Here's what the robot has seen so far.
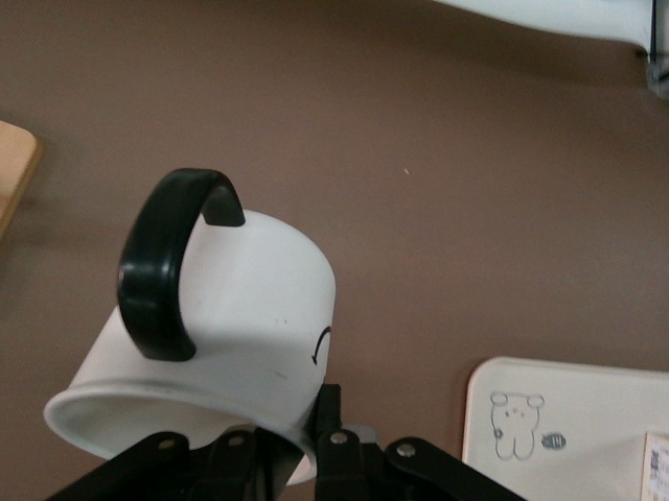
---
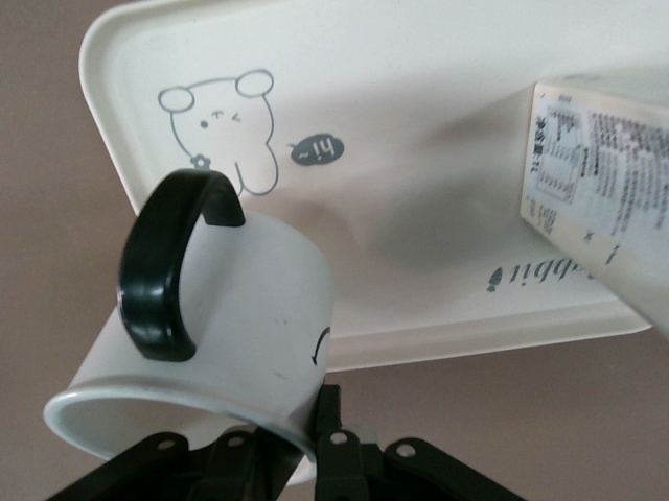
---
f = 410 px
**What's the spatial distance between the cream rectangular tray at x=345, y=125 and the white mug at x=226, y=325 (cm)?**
about 13.0 centimeters

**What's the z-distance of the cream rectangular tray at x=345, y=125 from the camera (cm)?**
about 20.9 centimeters

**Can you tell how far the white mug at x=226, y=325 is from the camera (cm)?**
about 12.1 centimeters

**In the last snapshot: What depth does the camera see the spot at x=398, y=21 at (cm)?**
about 18.7 centimeters

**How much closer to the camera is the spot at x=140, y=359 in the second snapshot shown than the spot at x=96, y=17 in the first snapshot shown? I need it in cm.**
24.3 centimeters

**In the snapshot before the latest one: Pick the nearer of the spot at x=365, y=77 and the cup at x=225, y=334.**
the cup at x=225, y=334

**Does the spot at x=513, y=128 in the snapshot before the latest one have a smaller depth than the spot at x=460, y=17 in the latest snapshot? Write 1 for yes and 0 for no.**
0

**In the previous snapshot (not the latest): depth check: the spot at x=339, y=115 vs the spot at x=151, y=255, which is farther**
the spot at x=339, y=115

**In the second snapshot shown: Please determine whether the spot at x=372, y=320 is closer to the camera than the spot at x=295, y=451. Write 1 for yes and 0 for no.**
0

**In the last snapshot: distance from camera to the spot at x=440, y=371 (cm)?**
about 28.2 centimeters

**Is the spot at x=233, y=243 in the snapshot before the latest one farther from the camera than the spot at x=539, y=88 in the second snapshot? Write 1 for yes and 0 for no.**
0

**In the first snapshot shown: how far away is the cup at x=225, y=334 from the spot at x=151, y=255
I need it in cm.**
about 3.5 centimeters

